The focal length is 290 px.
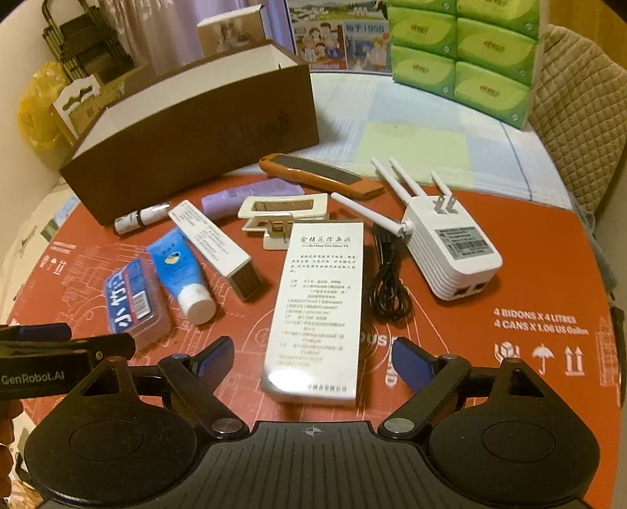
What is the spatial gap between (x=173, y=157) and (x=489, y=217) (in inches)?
14.51

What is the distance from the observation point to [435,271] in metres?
0.21

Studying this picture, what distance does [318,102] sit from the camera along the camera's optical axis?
1.472 ft

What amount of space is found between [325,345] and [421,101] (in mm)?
447

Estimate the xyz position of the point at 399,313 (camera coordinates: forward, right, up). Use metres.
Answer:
(0.210, 0.064, -0.032)

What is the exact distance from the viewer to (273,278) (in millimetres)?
258

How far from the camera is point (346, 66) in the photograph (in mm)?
509

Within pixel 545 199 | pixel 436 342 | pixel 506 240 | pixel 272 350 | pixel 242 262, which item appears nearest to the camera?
pixel 272 350

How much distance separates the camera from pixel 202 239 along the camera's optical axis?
245 mm

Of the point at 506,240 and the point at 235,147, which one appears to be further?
the point at 235,147

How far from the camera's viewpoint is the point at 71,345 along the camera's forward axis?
0.11 metres

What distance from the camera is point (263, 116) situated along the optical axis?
31.1cm

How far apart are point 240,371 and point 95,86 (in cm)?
173.6

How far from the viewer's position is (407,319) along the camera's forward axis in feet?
0.71

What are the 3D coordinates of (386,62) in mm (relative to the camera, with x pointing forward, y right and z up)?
(471, 148, 421)

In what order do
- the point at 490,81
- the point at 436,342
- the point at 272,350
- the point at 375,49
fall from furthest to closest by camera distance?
the point at 375,49, the point at 490,81, the point at 436,342, the point at 272,350

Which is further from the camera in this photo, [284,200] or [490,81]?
[490,81]

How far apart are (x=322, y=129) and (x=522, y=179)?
11.20 inches

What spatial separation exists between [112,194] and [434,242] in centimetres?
38.2

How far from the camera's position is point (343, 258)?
0.704 ft

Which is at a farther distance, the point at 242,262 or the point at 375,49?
the point at 375,49

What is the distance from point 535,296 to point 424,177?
0.585ft

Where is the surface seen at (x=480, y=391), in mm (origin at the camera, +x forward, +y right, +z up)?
(79, 55, -40)
